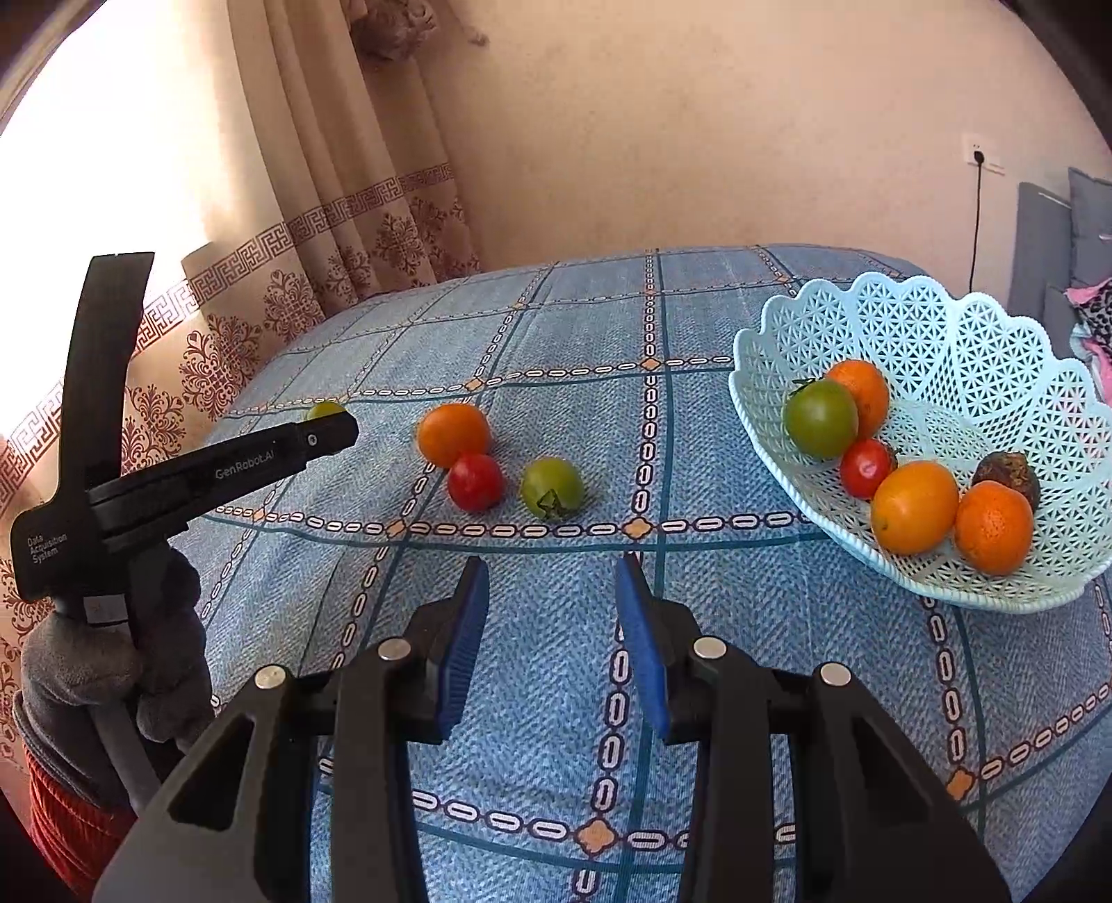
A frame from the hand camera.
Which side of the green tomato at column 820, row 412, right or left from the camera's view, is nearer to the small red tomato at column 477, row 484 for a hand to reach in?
left

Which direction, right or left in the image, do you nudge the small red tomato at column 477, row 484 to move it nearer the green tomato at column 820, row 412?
right

